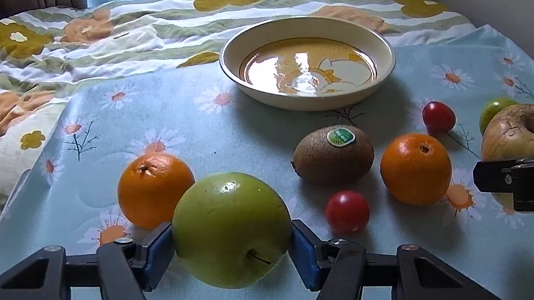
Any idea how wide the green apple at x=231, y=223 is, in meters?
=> About 0.049 m, judging by the image.
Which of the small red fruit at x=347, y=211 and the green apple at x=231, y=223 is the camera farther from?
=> The small red fruit, by depth.
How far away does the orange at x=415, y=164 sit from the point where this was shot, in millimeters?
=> Estimated at 205 mm.
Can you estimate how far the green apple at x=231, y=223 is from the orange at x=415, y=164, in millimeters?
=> About 155 mm.
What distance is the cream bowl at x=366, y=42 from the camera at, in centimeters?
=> About 37.1 cm.
